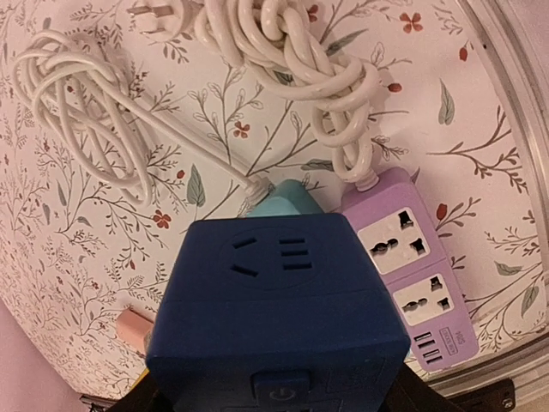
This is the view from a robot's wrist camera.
In the depth comparison of the blue cube at (283, 310) and the purple strip at (412, 276), the closer one is the blue cube.
The camera sees the plug at (164, 14) at a depth of 13.0 cm.
In camera coordinates, the teal strip at (292, 200) has a depth of 16.9 cm.
The spot at pixel (223, 143) appears at a camera distance of 19.7 cm.
